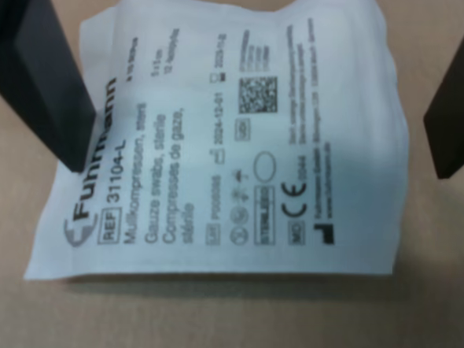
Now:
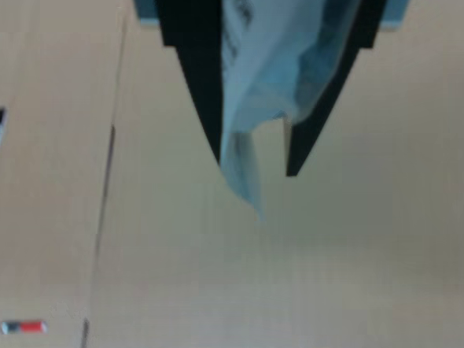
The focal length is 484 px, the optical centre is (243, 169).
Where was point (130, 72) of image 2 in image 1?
out of view
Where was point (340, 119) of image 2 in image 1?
out of view
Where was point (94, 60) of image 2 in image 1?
out of view
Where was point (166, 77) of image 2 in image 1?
out of view
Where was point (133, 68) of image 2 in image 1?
out of view
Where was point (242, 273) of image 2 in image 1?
out of view
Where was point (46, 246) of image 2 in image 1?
out of view
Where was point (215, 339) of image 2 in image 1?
out of view
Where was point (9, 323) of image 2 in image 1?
out of view
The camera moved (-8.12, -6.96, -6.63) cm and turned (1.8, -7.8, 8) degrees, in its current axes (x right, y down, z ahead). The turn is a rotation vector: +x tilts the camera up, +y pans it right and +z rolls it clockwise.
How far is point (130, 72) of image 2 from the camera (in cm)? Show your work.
In image 1: out of view, so can't triangulate
Estimated depth ~ 30.9 cm
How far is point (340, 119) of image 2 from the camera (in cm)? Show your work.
In image 1: out of view, so can't triangulate
Estimated depth ~ 26.4 cm
